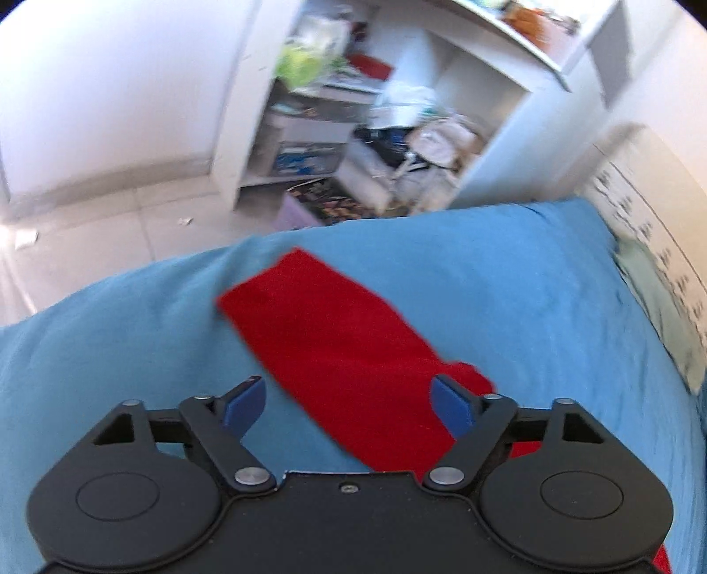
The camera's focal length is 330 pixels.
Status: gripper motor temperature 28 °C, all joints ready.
[request] Using depth, how far is pixel (202, 387) from the shelving at (353, 110) in centimeters?
[reply] 79.7 cm.
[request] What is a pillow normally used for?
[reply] It is used to support the head while resting or sleeping.
[request] Checking: how far is the shelving at (353, 110) from my camera right now in centimeters?
[reply] 73.2 cm.
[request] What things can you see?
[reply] I can see a red cloth on a bed with a blue sheet, a pillow, white shelves filled with assorted items, and a tiled floor.
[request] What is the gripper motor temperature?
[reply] It's 28 °C.
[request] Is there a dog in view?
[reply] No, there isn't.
